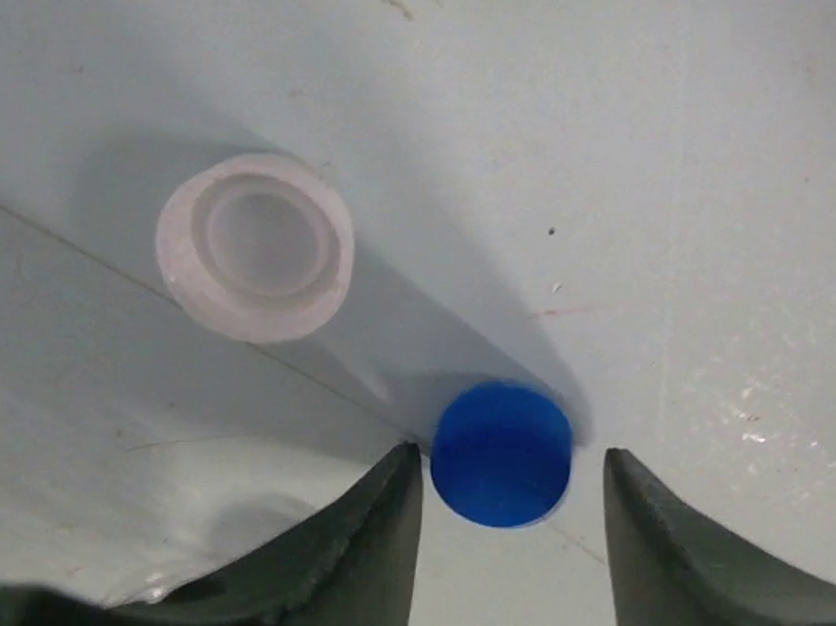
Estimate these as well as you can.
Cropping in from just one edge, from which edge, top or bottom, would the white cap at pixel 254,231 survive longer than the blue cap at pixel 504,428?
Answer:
Bottom.
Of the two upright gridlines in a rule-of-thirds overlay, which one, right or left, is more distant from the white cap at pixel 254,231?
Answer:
Right.
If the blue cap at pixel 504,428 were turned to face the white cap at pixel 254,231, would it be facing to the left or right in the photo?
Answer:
Left.
